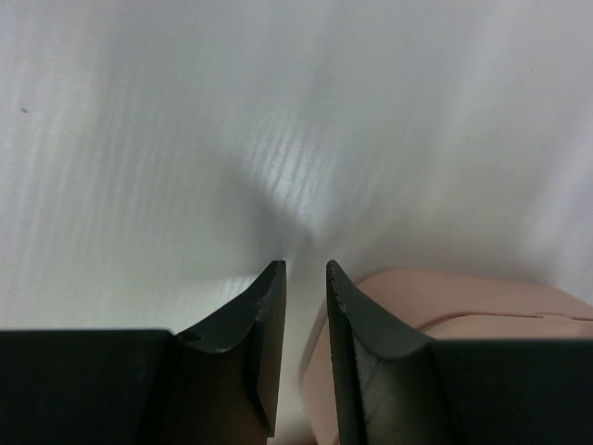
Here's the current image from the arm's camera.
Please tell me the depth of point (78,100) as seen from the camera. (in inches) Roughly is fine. 4 in
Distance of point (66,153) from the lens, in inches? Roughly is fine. 4 in
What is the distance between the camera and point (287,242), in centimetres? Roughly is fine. 15 cm
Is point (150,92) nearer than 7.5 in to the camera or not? yep
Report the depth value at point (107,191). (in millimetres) 117 mm
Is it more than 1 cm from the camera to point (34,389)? yep
